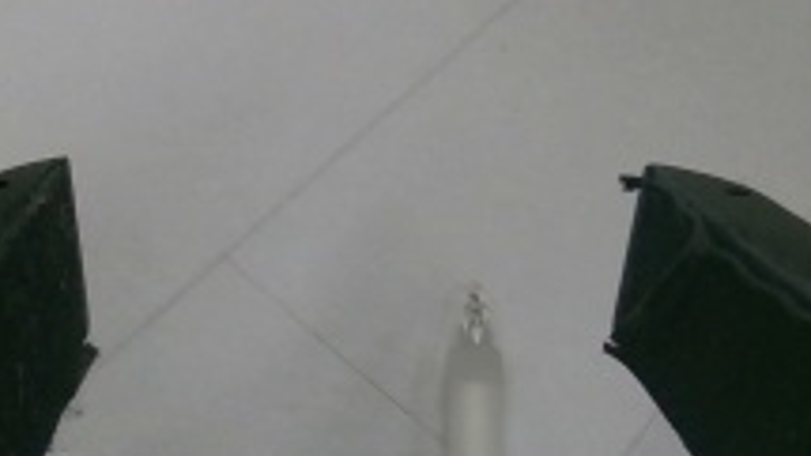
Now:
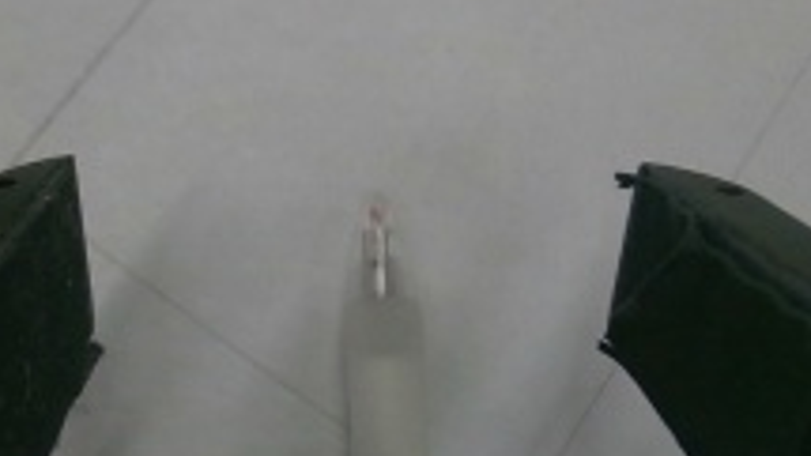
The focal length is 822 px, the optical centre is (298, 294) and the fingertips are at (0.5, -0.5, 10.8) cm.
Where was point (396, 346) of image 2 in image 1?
[483, 377]
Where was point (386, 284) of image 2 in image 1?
[481, 337]
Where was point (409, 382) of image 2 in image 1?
[491, 400]
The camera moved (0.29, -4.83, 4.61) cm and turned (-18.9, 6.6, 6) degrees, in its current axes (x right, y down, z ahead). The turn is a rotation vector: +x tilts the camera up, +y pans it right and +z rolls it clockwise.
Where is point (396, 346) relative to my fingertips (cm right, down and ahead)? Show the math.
Same point in image 1: (483, 377)
Lens distortion: small
With the camera's turn undone = (483, 377) rotated by (18.9, -6.6, -6) degrees = (382, 88)
Disparity in y = 88 − 346 = -258 px
Pixels from centre = 88 − 294 = -206 px
Depth = (focal length × move down − pixels from centre × move ahead) / disparity = (822 × (-4.83) − (-206) × 4.61) / (-258) = (-3970.26 − (-949.66)) / (-258) = -3020.6 / (-258) = 11.7 cm
Right of the camera = (x − centre x) × depth / focal length = (396 − 298) × 11.7 / 822 = 1.4 cm
Down from the camera = (y − centre y) × depth / focal length = (346 − 294) × 11.7 / 822 = 0.7 cm
From the fingertips = (right, down, depth) − fingertips = (1.4, 0.7, 11.7) − (0.5, -0.5, 10.8) = (0.9, 1.2, 0.9) cm
Would the fingertips close on that exact spot? maybe
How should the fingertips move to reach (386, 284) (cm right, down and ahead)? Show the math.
Same point in image 1: (481, 337)
Lens distortion: small
With the camera's turn undone = (481, 337) rotated by (18.9, -6.6, -6) degrees = (378, 47)
Disparity in y = 47 − 284 = -237 px
Pixels from centre = 47 − 294 = -247 px
Depth = (focal length × move down − pixels from centre × move ahead) / disparity = (822 × (-4.83) − (-247) × 4.61) / (-237) = (-3970.26 − (-1138.67)) / (-237) = -2831.59 / (-237) = 11.9 cm
Right of the camera = (x − centre x) × depth / focal length = (386 − 298) × 11.9 / 822 = 1.3 cm
Down from the camera = (y − centre y) × depth / focal length = (284 − 294) × 11.9 / 822 = -0.1 cm
From the fingertips = (right, down, depth) − fingertips = (1.3, -0.1, 11.9) − (0.5, -0.5, 10.8) = (0.8, 0.4, 1.1) cm
Would the fingertips close on that exact spot? maybe
